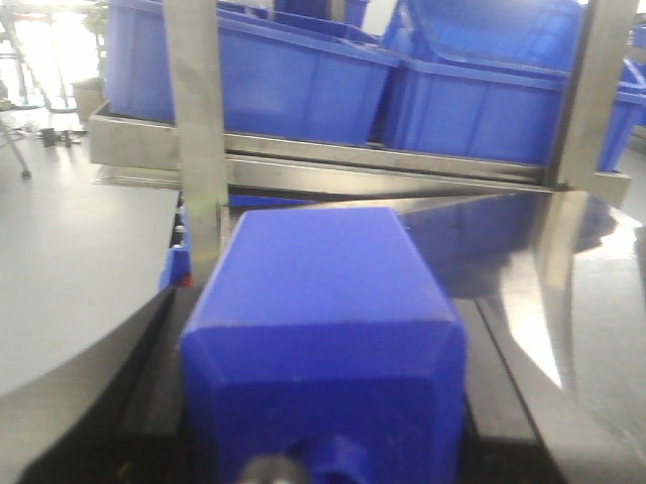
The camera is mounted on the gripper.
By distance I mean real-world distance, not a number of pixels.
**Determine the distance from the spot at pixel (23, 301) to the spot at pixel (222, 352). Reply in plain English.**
Taking depth into account, the spot at pixel (23, 301) and the spot at pixel (222, 352) are 1.987 m apart.

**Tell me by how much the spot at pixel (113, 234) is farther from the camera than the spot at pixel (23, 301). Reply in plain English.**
Along the optical axis, the spot at pixel (113, 234) is offset behind the spot at pixel (23, 301) by 0.494 m.

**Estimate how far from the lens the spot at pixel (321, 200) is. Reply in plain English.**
The image puts the spot at pixel (321, 200) at a depth of 0.790 m.

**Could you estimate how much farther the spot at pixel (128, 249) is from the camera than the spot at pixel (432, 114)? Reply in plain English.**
The difference in camera distance, the spot at pixel (128, 249) minus the spot at pixel (432, 114), is 1.297 m.

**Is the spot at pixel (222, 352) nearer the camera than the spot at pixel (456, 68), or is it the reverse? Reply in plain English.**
From the camera's viewpoint, the closer of the spot at pixel (222, 352) and the spot at pixel (456, 68) is the spot at pixel (222, 352).

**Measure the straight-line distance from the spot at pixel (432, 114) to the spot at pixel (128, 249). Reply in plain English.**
A straight line from the spot at pixel (432, 114) to the spot at pixel (128, 249) would be 1.651 m long.

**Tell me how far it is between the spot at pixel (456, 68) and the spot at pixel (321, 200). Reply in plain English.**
Taking depth into account, the spot at pixel (456, 68) and the spot at pixel (321, 200) are 0.304 m apart.

